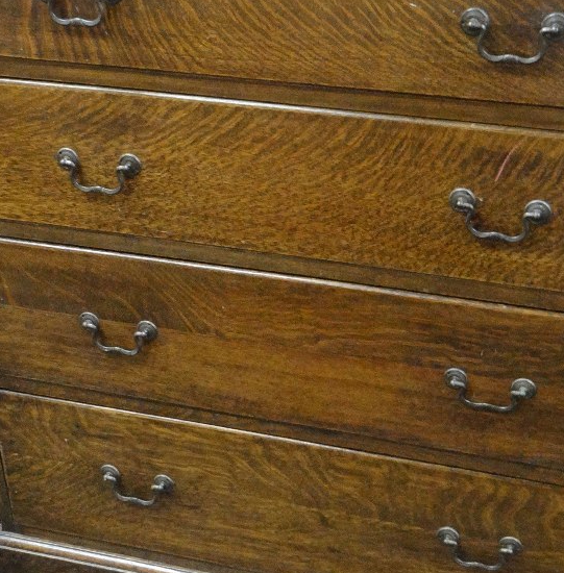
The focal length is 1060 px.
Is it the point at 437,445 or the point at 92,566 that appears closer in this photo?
the point at 437,445

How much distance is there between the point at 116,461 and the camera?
1614mm

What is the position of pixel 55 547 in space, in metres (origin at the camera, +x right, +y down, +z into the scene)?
(-0.36, 0.42, 1.73)

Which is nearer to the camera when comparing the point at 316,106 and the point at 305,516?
the point at 316,106

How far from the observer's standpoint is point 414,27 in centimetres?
114

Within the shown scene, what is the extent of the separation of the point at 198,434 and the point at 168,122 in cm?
48

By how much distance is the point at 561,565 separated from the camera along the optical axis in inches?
57.1

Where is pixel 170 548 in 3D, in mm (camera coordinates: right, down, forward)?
(-172, 406, 1671)

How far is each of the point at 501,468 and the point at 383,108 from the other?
517 millimetres

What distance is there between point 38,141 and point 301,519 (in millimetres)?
655

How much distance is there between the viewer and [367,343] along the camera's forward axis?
1.36 m

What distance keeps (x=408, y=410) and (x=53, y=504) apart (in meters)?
0.63

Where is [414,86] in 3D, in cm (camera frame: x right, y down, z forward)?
(15, -22, 117)

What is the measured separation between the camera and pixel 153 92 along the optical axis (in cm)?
128

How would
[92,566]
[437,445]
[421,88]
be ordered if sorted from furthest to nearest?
[92,566]
[437,445]
[421,88]

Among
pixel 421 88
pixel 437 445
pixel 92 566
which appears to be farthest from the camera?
pixel 92 566

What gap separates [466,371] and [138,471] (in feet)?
1.81

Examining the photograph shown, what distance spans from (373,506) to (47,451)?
510 millimetres

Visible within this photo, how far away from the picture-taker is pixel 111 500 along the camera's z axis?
65.3 inches

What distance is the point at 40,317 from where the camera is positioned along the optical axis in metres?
1.51

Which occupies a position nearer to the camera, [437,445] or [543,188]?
[543,188]

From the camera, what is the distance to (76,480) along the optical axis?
1.66m

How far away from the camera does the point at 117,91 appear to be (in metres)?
1.29
